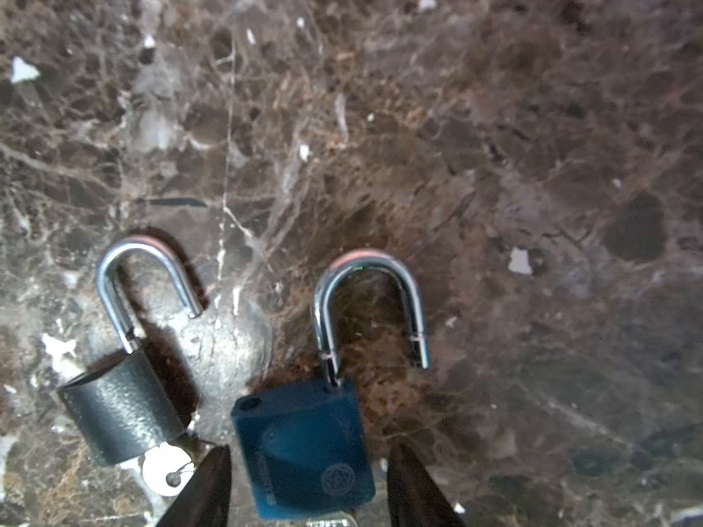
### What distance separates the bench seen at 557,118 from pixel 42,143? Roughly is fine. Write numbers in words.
fourteen centimetres

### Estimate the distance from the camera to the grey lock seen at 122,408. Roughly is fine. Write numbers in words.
nine centimetres

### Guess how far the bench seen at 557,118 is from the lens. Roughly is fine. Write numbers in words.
nine centimetres

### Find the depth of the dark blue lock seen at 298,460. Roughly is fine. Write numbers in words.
nine centimetres

